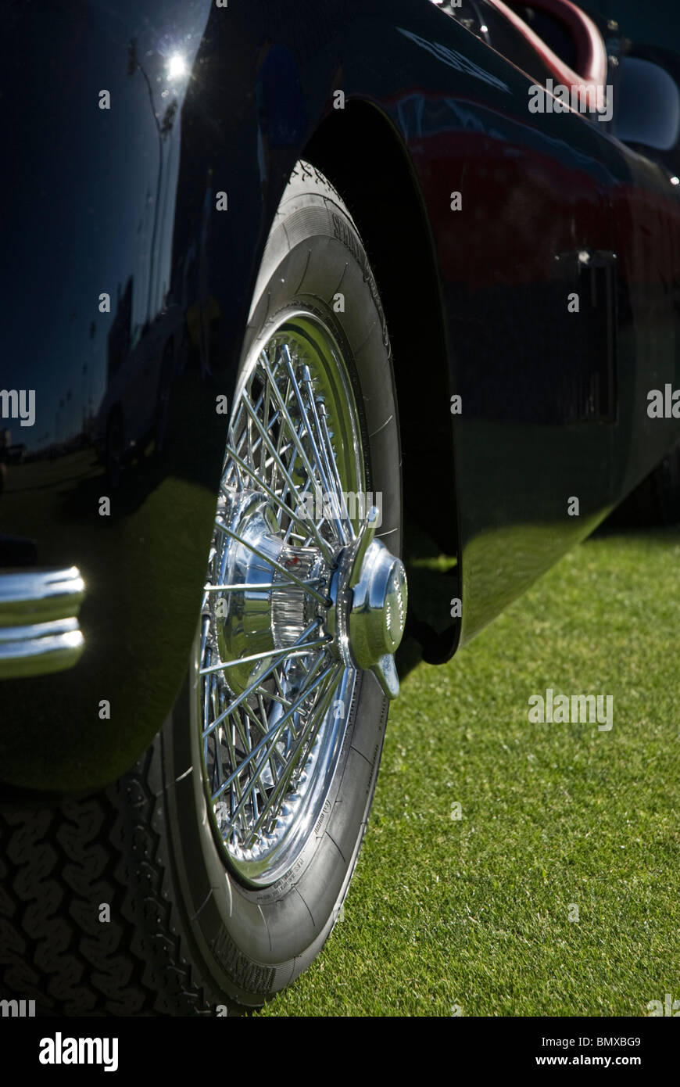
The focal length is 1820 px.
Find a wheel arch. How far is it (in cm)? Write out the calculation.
Pixel: (406, 295)
Opposite edges: (362, 99), (449, 655)
Apparent span = √((449 − 362)² + (655 − 99)²) = 563 px
Physical span ≈ 46.7 cm
Distance = focal length × physical span ÷ apparent span = 1820 × 46.7 ÷ 563 = 151.0 cm
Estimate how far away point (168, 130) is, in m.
1.151
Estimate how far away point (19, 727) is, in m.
1.149
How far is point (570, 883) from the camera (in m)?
1.607
